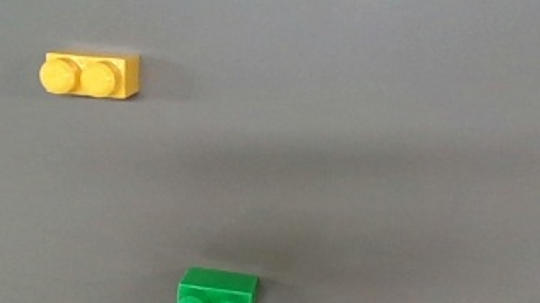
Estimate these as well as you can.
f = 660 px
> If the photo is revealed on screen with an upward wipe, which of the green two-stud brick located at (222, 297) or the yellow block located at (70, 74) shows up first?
the green two-stud brick
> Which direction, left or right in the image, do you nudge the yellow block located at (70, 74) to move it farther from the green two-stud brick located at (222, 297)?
left
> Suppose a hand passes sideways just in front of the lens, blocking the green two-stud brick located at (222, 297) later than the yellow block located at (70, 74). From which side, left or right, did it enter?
left
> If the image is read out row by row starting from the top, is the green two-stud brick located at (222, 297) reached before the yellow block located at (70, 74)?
no
